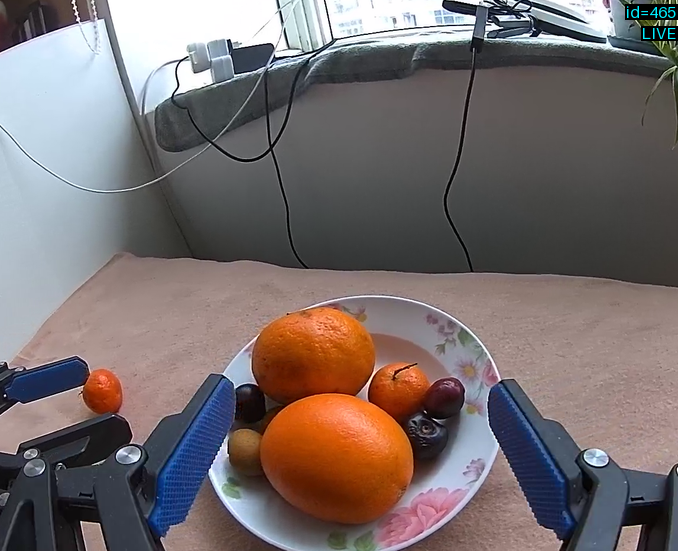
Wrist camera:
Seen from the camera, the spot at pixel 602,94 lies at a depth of 27.0 centimetres.
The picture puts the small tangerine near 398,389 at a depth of 19.2 centimetres.
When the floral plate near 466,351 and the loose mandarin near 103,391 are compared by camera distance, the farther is the loose mandarin.
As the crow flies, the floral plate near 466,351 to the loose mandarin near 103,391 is 28.6 centimetres.
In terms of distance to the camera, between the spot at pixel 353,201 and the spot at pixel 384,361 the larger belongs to the spot at pixel 353,201.
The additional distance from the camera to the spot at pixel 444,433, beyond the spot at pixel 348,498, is 4.2 centimetres.
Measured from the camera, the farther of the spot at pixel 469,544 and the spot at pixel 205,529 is the spot at pixel 205,529.
